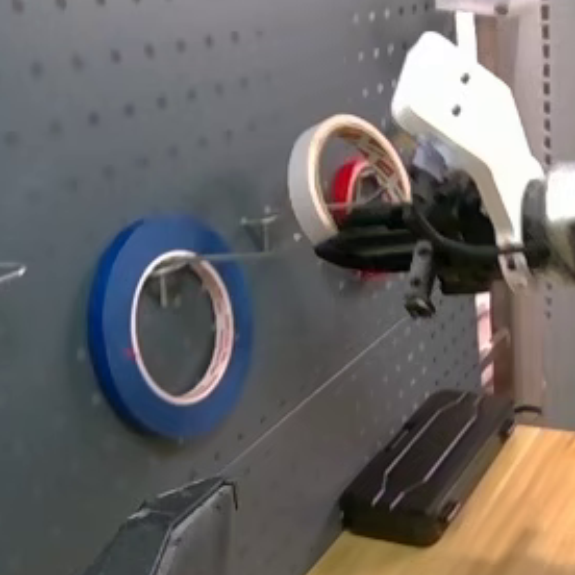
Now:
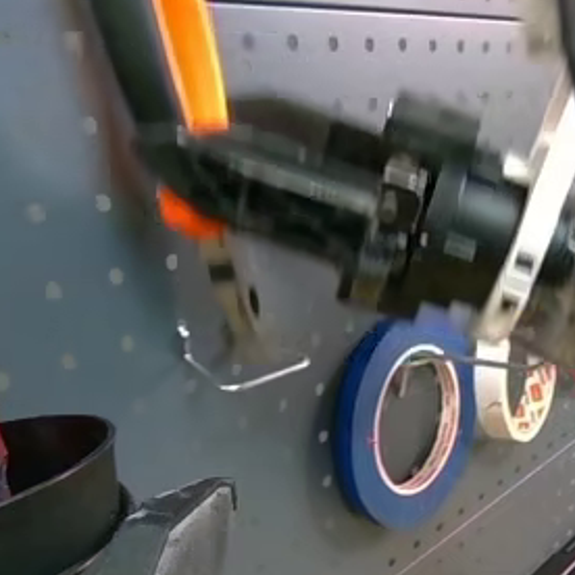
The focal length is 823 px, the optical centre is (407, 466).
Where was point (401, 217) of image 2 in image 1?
moved
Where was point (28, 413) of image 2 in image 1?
out of view
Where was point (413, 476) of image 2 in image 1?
[195, 385]
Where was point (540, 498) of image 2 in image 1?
[350, 400]
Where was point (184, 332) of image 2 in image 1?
out of view
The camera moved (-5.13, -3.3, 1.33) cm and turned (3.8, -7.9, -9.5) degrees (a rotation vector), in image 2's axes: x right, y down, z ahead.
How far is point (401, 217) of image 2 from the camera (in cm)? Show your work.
Same point in image 1: it moved, so can't triangulate
Estimated depth ≈ 26.2 cm
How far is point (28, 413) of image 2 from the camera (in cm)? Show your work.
Same point in image 1: out of view, so can't triangulate
Estimated depth ≈ 27.4 cm
